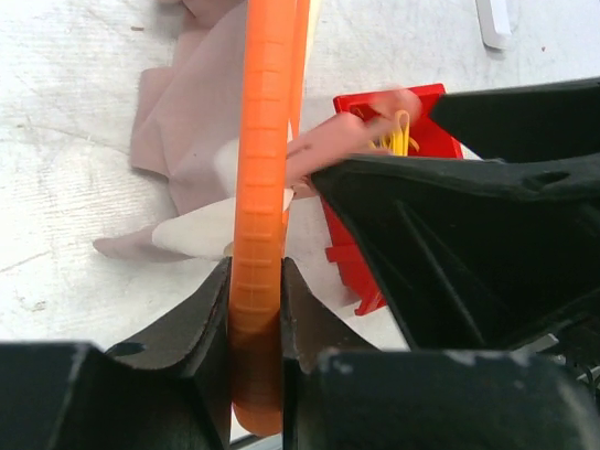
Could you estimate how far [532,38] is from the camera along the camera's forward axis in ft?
1.946

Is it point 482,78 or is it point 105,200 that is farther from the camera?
point 482,78

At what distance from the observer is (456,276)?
120 millimetres

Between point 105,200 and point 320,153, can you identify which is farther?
point 105,200

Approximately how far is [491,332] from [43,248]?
0.976 ft

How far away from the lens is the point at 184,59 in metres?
0.350

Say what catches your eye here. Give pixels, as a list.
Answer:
- underwear (192, 111)

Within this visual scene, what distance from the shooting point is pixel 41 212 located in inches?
11.87

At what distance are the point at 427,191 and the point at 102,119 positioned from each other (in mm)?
292

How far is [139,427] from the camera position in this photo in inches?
1.94

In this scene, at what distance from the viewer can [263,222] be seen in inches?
3.79

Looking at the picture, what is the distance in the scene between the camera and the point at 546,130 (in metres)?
0.182

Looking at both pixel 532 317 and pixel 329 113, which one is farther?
pixel 329 113

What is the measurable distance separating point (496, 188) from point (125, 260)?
28.9cm

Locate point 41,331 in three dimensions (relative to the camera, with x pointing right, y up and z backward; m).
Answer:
(-0.181, -0.074, -0.293)

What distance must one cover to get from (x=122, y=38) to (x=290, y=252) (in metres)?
0.228

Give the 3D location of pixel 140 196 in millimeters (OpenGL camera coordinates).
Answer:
(-125, 22, -335)

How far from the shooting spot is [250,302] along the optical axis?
0.330 feet
